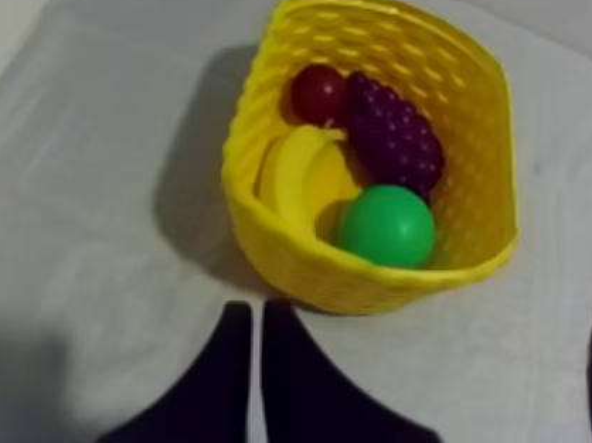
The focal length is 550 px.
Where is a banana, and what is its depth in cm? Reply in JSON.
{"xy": [298, 171], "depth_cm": 40.3}
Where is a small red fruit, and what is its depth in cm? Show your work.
Pixel: (319, 94)
Edge pixels: (317, 64), (317, 125)
Size in the image = 125 - 64 = 61 px
Real size ~ 5.0 cm
Depth = focal length * real size / size in the image = 550 * 5.0 / 61 = 45.1 cm
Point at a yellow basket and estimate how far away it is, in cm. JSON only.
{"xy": [336, 282], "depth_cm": 29.8}
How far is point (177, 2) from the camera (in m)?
0.521
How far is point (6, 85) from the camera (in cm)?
44.7
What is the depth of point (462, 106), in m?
0.415
